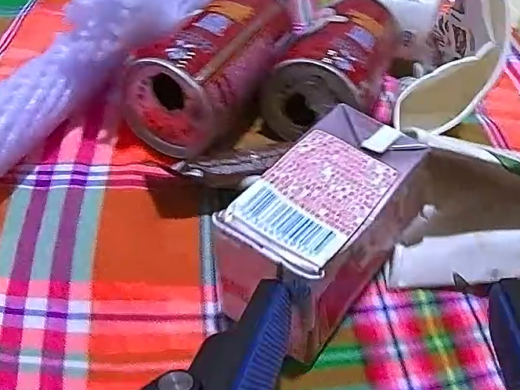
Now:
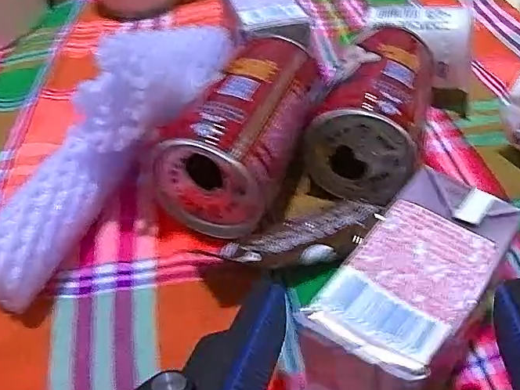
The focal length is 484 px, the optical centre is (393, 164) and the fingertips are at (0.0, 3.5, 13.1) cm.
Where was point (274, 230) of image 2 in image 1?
[221, 156]
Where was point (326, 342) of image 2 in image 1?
[236, 243]
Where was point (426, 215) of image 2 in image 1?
[336, 143]
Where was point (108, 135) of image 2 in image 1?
[90, 45]
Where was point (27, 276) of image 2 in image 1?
out of view
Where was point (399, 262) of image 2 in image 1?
[307, 180]
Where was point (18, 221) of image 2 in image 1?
out of view
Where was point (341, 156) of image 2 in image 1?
[295, 103]
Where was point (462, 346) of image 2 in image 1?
[365, 279]
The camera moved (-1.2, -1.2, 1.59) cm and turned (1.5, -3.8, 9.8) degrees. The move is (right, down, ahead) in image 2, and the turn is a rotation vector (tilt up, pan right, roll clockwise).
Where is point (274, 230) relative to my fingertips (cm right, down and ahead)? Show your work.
Same point in image 1: (221, 156)
Lens distortion: small
Corrected for the turn = (221, 156) rotated by (-1.5, 3.8, -9.8) degrees = (258, 195)
Shift in y = 195 - 230 = -35 px
Pixels from centre = 195 - 164 = 31 px
Depth = (focal length × move down - pixels from centre × move ahead) / shift = (484 × (-1.2) - 31 × 1.59) / (-35) = (-580.8 - 49.29) / (-35) = -630.09 / (-35) = 18.0 cm
Right of the camera ≈ -4.6 cm
Down from the camera ≈ 2.5 cm
Offset = (right, down, depth) - fingertips = (-4.6, 2.5, 18.0) - (0.0, 3.5, 13.1) = (-4.6, -1.0, 4.9) cm
Between the fingers? no
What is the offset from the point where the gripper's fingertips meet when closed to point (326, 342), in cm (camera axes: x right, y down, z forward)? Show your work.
Same point in image 1: (236, 243)
Lens distortion: significant, but it mostly cancels in the depth
Corrected for the turn = (236, 243) rotated by (-1.5, 3.8, -9.8) degrees = (286, 277)
Shift in y = 277 - 342 = -65 px
Pixels from centre = 277 - 164 = 113 px
Depth = (focal length × move down - pixels from centre × move ahead) / shift = (484 × (-1.2) - 113 × 1.59) / (-65) = (-580.8 - 179.67) / (-65) = -760.47 / (-65) = 11.7 cm
Right of the camera ≈ -1.7 cm
Down from the camera ≈ 4.5 cm
Offset = (right, down, depth) - fingertips = (-1.7, 4.5, 11.7) - (0.0, 3.5, 13.1) = (-1.7, 1.0, -1.4) cm
Between the fingers? yes
